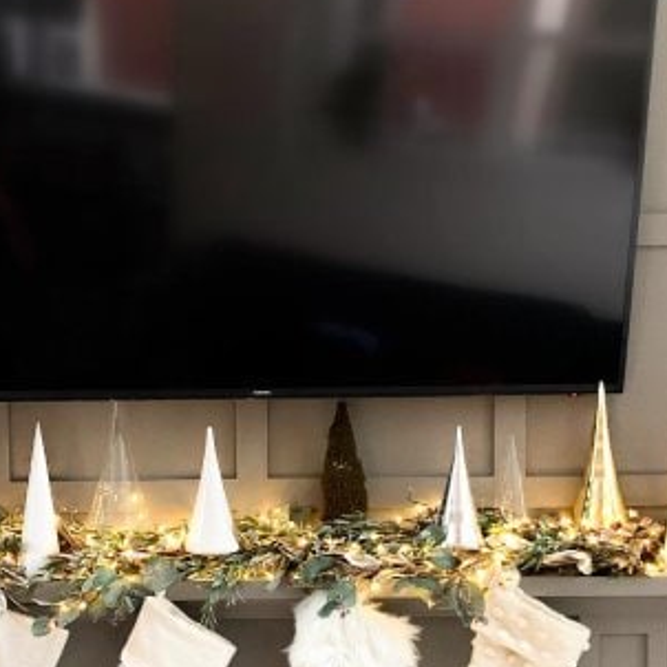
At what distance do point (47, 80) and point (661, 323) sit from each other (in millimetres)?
1224

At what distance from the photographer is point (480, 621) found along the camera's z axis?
193cm

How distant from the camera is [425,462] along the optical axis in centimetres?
204

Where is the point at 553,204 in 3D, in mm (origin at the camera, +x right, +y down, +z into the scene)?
(385, -230, 1921)

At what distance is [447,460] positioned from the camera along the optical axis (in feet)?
6.71

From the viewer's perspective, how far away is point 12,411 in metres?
1.93

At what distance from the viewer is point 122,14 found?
1.73 meters

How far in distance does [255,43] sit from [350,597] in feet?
3.11

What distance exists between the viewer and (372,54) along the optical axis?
1.82m

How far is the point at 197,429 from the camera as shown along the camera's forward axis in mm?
1979

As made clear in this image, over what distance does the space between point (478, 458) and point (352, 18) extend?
0.85 m

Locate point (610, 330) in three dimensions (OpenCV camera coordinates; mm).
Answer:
(496, -7, 1976)

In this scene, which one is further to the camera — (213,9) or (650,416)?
(650,416)

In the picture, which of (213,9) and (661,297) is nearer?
(213,9)

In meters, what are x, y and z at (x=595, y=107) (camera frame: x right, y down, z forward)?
(0.46, -0.40, 1.91)

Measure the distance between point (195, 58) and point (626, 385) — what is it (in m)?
1.02

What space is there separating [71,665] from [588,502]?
100 centimetres

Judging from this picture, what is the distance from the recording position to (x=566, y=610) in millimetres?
2030

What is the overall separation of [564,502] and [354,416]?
434mm

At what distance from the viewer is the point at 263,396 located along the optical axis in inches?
73.8
